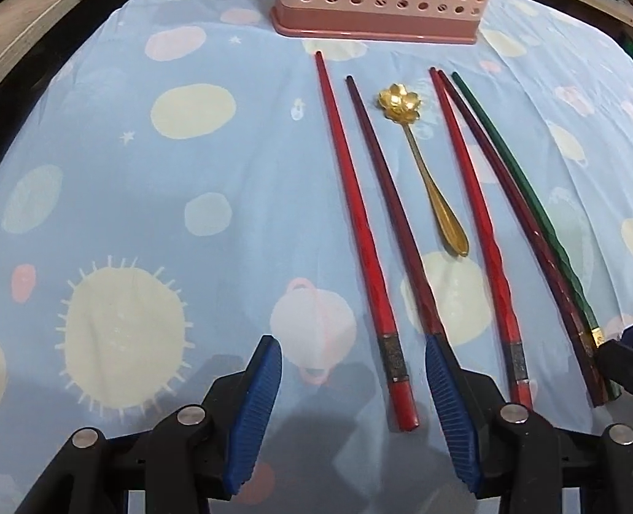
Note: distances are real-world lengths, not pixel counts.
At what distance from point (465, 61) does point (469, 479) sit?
29.3cm

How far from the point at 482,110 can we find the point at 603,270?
0.13 m

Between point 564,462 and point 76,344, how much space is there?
17.6cm

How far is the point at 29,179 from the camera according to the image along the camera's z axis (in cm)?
17.6

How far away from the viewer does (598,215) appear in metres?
0.19

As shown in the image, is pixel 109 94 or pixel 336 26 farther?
pixel 336 26

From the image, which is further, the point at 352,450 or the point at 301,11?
the point at 301,11

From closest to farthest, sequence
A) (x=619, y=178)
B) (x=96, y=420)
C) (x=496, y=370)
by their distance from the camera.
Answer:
(x=96, y=420) → (x=496, y=370) → (x=619, y=178)

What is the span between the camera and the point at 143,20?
0.26m

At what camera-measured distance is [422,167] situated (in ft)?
0.64

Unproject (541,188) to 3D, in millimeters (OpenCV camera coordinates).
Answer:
(135, -41, 196)

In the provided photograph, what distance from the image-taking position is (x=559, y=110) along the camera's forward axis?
23.9cm

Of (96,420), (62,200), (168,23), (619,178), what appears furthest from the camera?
(168,23)

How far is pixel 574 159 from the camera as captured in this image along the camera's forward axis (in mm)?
211

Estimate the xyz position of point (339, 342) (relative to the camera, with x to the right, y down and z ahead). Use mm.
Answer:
(9, 34, 148)

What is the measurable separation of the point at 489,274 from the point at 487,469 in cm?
11.9

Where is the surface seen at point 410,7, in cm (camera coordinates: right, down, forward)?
(6.9, -19.4, 24.1)

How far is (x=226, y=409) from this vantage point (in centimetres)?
8.5

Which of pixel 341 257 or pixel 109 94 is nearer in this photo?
pixel 341 257

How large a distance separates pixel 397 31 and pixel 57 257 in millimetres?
283

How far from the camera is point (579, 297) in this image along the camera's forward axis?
16.0 centimetres

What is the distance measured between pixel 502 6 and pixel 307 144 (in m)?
0.37

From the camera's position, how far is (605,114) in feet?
0.82
